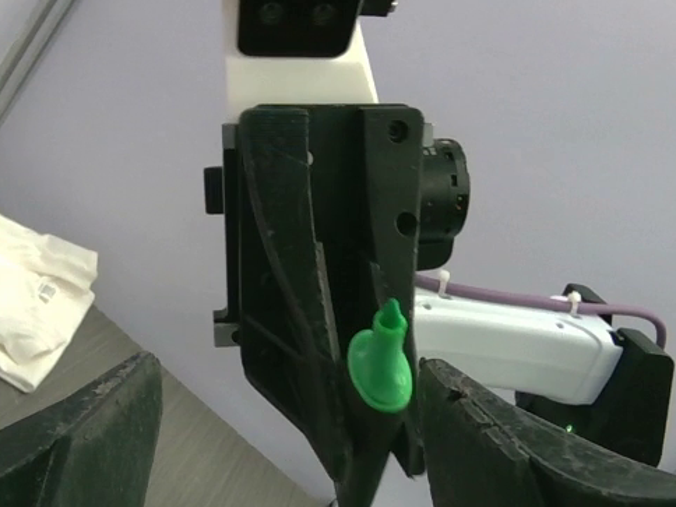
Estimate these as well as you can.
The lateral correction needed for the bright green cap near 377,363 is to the right.
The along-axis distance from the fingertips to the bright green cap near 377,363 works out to 7 mm.
